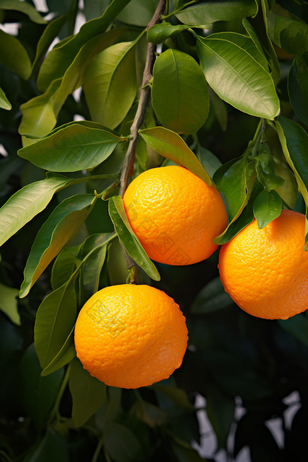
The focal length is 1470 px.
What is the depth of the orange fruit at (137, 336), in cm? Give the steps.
Endpoints: (74, 336), (187, 336)
Physical size ≈ 6.7 cm
Size in pixels = 187 − 74 = 113 px
Depth = focal length × physical size ÷ size in pixels = 1470 × 6.7 ÷ 113 = 87.2 cm
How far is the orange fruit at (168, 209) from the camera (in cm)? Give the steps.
Endpoints: (126, 214), (226, 214)
Physical size ≈ 6.0 cm
Size in pixels = 226 − 126 = 100 px
Depth = focal length × physical size ÷ size in pixels = 1470 × 6.0 ÷ 100 = 88.2 cm
